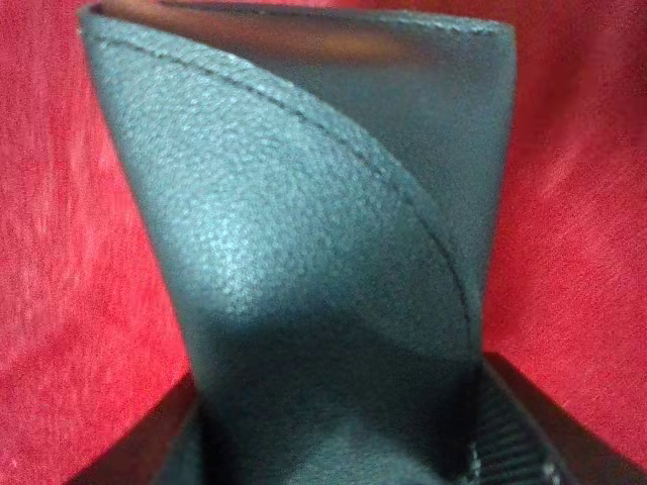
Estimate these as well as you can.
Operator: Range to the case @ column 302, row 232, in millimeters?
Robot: 90 millimeters
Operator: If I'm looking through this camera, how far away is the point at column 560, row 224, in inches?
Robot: 9.7 inches
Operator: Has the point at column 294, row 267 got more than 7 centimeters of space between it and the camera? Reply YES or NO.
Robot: YES
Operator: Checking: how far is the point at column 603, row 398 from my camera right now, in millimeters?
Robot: 282 millimeters
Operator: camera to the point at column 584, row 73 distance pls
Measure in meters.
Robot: 0.223 meters
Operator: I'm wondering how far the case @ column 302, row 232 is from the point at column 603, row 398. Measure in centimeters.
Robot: 24.4 centimeters
